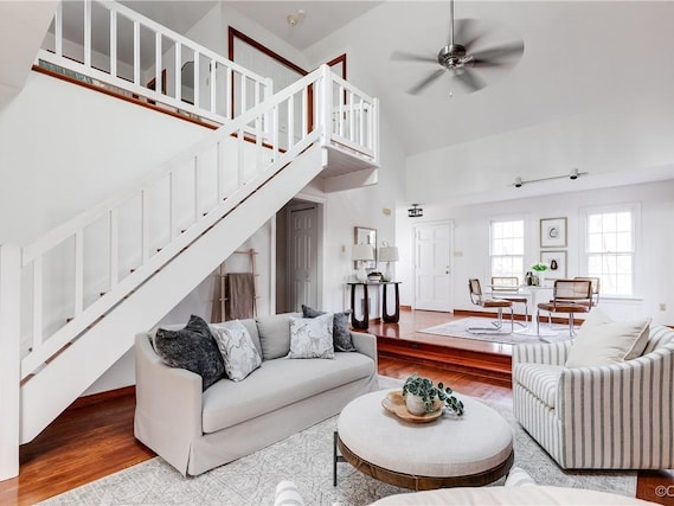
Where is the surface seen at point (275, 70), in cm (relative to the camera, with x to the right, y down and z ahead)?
(-97, -290, 592)

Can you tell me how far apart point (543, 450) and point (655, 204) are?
18.1 feet

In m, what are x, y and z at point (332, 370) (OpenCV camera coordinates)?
(-0.03, 0.91, 2.87)

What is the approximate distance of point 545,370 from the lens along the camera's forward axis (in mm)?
2536

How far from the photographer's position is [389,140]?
275 inches

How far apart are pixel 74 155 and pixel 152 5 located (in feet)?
10.8

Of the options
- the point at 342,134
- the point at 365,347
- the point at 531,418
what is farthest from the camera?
the point at 342,134

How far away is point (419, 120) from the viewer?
21.7 feet

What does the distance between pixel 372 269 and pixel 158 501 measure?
5.05 metres

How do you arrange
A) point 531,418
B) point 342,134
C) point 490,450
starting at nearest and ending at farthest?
point 490,450
point 531,418
point 342,134

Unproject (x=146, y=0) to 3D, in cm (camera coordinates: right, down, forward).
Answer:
(-256, -339, 507)

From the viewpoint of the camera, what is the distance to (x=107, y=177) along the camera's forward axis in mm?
3346

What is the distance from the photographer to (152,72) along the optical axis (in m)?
6.78

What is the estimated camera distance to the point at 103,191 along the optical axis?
3.33m

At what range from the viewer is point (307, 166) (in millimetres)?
3966

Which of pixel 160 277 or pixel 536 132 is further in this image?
pixel 536 132

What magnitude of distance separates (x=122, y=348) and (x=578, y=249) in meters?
6.99

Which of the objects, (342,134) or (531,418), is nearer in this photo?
(531,418)

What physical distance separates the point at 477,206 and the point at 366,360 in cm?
552

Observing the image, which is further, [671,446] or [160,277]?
[160,277]

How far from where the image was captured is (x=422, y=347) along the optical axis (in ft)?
15.5

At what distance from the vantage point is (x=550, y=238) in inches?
265

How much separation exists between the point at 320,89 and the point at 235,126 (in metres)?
1.36
